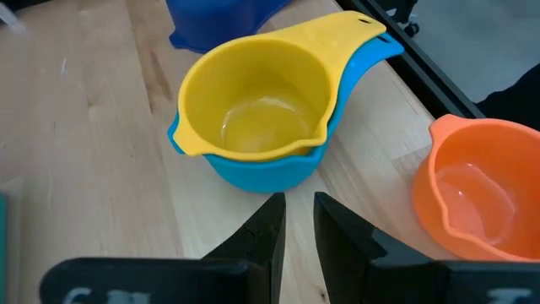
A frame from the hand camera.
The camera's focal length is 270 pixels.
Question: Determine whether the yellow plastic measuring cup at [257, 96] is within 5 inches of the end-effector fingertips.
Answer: yes

